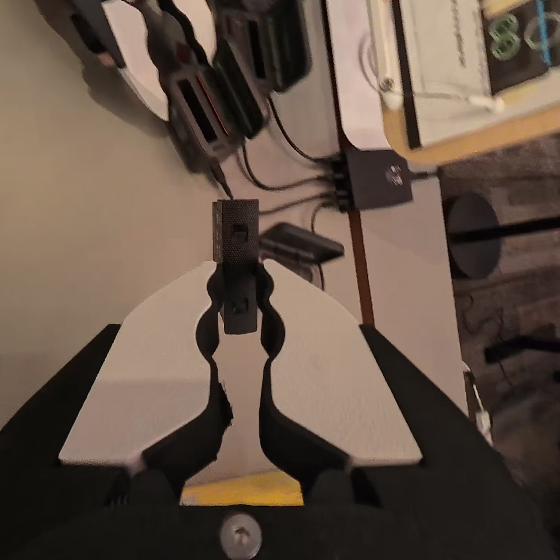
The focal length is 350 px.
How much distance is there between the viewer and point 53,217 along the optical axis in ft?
0.920

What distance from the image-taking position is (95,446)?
6.1 centimetres

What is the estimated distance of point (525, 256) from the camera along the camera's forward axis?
1.954 m

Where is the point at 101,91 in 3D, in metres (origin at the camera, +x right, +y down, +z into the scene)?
(-0.164, -0.169, 0.308)

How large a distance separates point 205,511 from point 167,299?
0.062 metres

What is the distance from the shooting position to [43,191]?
0.278m

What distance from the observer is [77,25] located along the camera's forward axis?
0.266 metres

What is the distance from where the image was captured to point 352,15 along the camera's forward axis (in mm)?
471

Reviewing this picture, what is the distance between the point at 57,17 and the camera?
293 millimetres

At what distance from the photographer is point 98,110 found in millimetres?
306

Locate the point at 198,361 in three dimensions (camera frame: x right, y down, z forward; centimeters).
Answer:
(-2.0, 2.0, 8.1)

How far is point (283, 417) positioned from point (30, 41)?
376 mm

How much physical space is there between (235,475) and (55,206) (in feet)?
1.009

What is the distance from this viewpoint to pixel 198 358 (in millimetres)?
82

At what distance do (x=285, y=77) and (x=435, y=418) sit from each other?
357 millimetres

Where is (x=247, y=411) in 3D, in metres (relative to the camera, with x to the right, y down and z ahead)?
(-0.037, 0.140, 0.364)
